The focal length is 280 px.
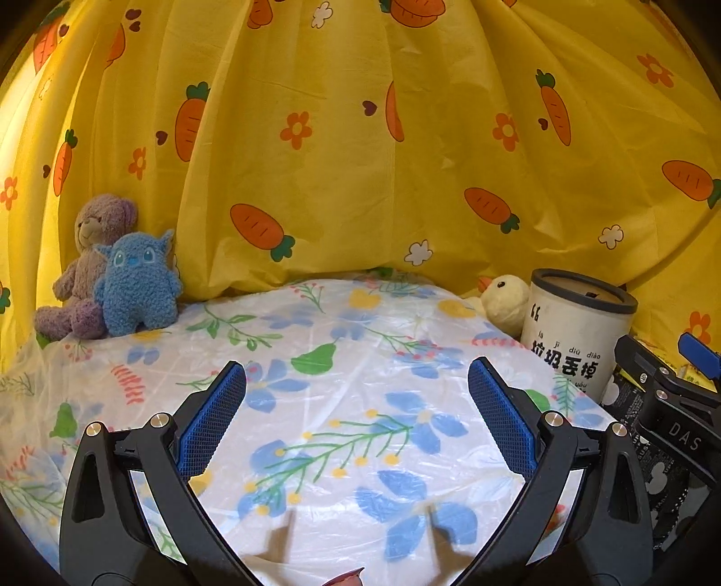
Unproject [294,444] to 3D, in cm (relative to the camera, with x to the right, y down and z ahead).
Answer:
(-6.2, 15.5, 23.4)

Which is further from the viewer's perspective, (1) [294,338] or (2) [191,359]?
(1) [294,338]

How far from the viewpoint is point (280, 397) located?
300 millimetres

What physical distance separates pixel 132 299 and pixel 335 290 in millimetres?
416

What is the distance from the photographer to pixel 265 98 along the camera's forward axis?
1.521 feet

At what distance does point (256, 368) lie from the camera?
352 millimetres

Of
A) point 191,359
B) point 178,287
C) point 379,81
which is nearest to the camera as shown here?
point 191,359

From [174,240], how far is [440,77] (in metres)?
0.688

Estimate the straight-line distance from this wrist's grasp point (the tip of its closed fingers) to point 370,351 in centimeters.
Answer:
27.9

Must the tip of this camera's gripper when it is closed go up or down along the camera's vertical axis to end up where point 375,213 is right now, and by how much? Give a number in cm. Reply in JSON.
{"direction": "up", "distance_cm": 17.9}

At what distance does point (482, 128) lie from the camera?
0.489 m

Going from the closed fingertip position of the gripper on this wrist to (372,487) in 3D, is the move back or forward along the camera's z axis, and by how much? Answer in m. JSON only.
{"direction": "forward", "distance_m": 0.058}

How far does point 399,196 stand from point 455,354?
0.313 metres

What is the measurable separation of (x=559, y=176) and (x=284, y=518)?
74.5 centimetres

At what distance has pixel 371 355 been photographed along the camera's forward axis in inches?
15.43

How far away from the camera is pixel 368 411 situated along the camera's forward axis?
28.4cm

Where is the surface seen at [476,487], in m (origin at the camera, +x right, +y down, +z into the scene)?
(0.105, 0.176, 0.177)

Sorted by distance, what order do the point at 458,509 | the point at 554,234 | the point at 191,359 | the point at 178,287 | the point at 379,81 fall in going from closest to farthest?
1. the point at 458,509
2. the point at 191,359
3. the point at 379,81
4. the point at 178,287
5. the point at 554,234

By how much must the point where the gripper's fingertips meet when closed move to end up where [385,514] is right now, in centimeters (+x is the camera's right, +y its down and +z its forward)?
(2.3, 14.6, 3.2)

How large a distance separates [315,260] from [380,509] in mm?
495

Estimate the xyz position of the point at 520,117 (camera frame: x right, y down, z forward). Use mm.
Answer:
(377, -391, 458)

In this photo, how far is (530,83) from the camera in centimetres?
38.7

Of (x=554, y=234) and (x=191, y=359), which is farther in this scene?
(x=554, y=234)

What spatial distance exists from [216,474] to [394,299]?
17.60 inches

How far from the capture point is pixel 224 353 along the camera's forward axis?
380 mm

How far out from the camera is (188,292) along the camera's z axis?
0.498 metres
